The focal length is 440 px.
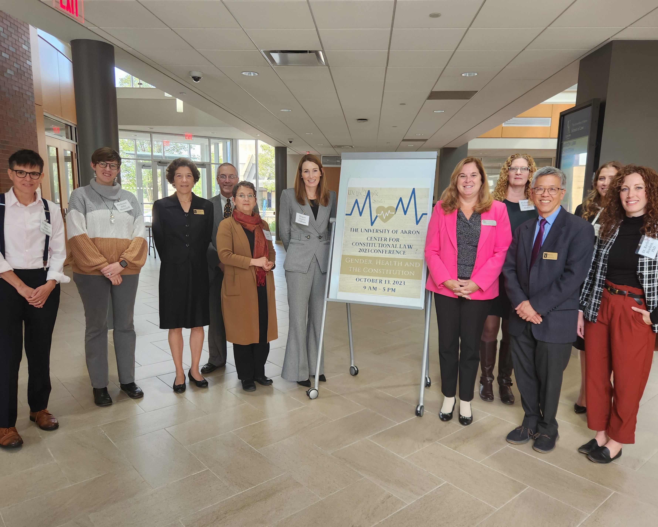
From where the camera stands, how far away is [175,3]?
146 inches

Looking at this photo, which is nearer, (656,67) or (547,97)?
(656,67)

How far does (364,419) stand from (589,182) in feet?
11.5

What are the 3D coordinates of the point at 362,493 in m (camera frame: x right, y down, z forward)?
(0.17, 1.14, 2.17)

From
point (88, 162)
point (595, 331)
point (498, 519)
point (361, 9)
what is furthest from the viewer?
point (88, 162)

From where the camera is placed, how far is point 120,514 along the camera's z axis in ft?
6.56

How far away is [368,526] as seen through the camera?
1.95 metres

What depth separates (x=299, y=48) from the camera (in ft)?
15.7

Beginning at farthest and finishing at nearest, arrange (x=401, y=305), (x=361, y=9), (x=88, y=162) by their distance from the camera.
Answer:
(x=88, y=162) > (x=361, y=9) > (x=401, y=305)

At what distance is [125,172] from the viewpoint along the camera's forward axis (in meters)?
14.3

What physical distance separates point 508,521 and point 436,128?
28.9 ft

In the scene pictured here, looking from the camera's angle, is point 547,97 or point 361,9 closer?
point 361,9

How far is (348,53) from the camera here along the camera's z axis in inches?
192

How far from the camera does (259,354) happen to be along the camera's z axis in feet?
11.1

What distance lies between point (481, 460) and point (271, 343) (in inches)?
99.6

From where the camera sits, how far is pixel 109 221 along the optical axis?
2926mm

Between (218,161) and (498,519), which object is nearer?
(498,519)

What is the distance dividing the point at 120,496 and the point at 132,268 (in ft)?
4.75

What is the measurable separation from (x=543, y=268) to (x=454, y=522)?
1390 mm

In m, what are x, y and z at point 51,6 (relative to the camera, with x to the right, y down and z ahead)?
(-2.42, -2.24, 3.81)

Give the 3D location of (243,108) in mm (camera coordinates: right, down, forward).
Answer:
(-1560, -2826, 8000)

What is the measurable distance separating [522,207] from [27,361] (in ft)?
12.2

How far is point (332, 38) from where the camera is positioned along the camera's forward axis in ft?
14.6
